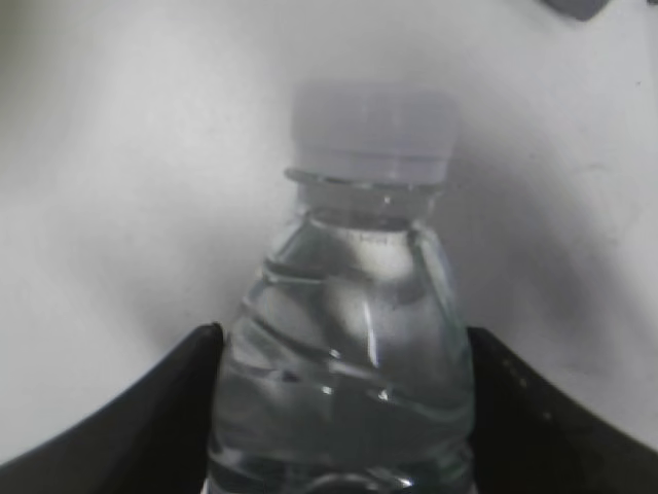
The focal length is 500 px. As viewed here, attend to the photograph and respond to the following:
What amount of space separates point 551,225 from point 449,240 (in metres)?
0.027

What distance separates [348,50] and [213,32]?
3.3 cm

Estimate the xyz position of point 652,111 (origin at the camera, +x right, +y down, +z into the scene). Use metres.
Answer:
(0.080, -0.029, 0.126)

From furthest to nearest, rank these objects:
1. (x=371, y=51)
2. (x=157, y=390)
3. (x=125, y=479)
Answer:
(x=371, y=51)
(x=157, y=390)
(x=125, y=479)

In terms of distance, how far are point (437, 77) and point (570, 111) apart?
34 mm

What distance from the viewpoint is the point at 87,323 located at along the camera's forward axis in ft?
0.468

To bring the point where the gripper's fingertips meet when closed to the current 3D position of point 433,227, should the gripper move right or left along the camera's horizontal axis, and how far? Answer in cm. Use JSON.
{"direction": "right", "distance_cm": 2.5}

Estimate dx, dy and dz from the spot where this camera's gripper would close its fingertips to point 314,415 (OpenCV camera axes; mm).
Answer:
(-5, 3, -28)

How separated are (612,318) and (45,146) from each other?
0.157 meters

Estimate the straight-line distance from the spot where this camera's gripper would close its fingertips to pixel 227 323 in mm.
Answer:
38

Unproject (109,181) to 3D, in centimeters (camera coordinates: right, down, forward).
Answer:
(-5.7, -1.2, 13.3)

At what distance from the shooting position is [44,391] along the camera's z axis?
0.485ft

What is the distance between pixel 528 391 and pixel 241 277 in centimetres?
7.9

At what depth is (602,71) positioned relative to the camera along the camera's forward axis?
0.124m

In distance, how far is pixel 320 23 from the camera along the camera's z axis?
0.122 metres

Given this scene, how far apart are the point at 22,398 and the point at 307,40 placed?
0.130 m

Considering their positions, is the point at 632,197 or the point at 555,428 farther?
the point at 632,197

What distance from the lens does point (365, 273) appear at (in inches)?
4.92

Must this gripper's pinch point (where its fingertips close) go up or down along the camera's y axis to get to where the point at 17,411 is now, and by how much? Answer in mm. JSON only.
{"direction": "down", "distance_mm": 22}

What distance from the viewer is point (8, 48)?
0.411 ft

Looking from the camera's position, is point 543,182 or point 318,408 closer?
point 318,408

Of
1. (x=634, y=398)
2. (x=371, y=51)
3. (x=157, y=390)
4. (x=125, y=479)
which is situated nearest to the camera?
(x=125, y=479)

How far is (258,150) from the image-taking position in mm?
130

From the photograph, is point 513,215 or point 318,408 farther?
point 513,215

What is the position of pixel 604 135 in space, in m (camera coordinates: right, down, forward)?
(0.069, -0.023, 0.128)

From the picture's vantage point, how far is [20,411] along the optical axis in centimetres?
15.0

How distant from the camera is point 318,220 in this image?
5.06 inches
